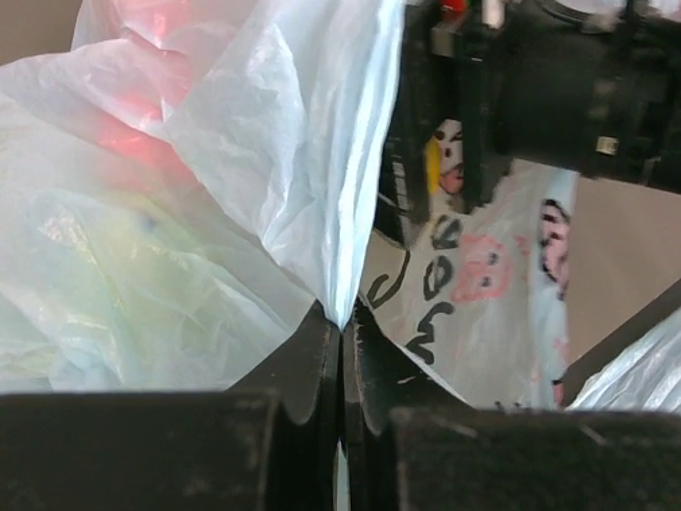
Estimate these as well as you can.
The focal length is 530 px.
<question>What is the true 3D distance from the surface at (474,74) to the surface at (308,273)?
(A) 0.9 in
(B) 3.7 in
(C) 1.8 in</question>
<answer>(B) 3.7 in</answer>
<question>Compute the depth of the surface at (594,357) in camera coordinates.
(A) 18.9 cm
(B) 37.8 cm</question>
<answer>(B) 37.8 cm</answer>
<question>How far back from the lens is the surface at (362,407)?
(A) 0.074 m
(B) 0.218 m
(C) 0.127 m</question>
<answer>(A) 0.074 m</answer>
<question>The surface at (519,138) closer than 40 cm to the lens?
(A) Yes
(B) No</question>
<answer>(A) Yes</answer>
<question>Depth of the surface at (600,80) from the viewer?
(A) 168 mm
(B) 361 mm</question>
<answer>(A) 168 mm</answer>
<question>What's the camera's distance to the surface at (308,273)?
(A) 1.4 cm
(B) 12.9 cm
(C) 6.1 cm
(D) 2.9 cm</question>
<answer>(B) 12.9 cm</answer>
